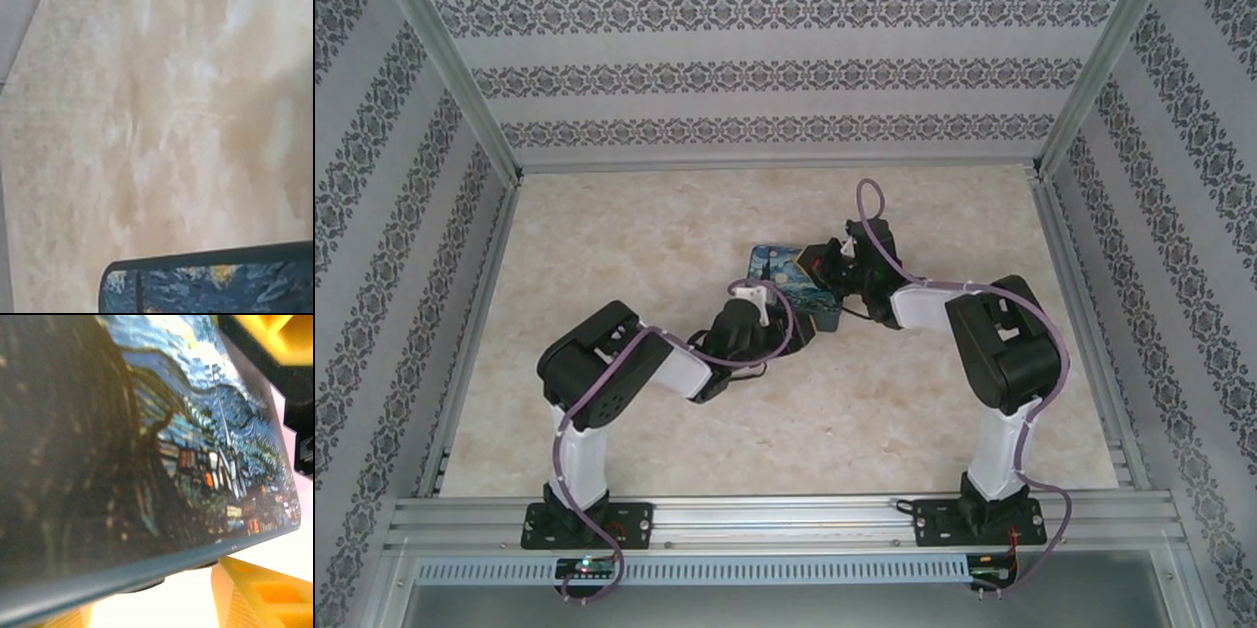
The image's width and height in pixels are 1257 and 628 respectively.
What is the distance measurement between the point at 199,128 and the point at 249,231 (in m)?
0.059

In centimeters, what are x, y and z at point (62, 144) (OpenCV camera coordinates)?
(-6.9, -0.8, 48.0)

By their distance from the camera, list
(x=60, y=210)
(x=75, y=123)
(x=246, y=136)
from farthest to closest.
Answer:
(x=60, y=210), (x=75, y=123), (x=246, y=136)

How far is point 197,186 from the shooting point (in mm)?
282

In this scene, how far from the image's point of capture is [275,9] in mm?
228

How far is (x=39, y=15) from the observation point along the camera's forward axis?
0.540m

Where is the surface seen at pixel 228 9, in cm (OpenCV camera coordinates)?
(2.9, -5.8, 25.8)

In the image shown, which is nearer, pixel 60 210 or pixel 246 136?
pixel 246 136

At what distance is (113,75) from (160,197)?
95mm

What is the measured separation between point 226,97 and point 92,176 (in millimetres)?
176

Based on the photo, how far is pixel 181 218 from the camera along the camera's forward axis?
29.5 centimetres

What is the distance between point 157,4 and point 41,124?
24.4cm

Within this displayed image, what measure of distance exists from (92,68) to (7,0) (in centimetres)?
23.7

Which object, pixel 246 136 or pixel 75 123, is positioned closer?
pixel 246 136

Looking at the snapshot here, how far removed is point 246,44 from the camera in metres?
0.246

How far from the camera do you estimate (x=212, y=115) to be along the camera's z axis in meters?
0.270

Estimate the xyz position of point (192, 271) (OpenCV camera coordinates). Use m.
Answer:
(0.007, 0.023, 0.123)

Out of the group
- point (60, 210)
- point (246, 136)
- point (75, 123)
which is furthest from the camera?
point (60, 210)

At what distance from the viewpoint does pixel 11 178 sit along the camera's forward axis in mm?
649

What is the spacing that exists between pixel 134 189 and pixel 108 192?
1.66 inches

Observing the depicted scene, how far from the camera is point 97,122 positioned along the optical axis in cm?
40.5

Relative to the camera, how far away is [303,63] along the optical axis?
0.213m
